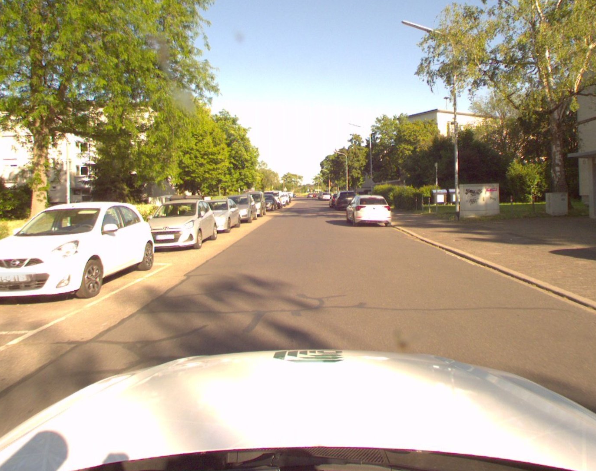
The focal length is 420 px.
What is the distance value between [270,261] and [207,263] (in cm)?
148

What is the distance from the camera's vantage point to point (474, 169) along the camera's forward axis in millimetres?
37933

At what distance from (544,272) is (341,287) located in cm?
400

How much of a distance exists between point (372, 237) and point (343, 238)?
1136 mm

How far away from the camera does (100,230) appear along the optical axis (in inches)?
291

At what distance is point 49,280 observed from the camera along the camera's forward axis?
6.33 metres

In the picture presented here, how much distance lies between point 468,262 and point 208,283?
562 cm

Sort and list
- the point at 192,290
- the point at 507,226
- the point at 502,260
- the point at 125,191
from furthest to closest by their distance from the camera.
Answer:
the point at 125,191 → the point at 507,226 → the point at 502,260 → the point at 192,290

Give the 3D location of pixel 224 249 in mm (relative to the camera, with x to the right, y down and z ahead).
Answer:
(-2121, 357, 12285)

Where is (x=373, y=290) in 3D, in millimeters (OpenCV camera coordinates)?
(1190, 832, 6736)

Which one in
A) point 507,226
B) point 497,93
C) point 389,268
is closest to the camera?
point 389,268

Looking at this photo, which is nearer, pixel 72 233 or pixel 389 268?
pixel 72 233

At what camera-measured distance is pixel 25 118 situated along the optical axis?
1963cm

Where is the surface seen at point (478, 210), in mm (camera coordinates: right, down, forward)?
(8471, -1212, 19661)

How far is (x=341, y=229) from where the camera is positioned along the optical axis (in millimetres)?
17567

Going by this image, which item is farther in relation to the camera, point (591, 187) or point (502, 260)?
point (591, 187)

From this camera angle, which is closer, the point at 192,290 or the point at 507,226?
the point at 192,290

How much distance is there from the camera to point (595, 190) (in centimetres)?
1717

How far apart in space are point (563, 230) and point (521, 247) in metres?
3.93

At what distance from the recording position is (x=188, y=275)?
8289 mm

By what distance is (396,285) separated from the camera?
7.05m

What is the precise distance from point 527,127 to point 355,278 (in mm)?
59866

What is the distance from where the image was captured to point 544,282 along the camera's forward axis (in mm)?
7064
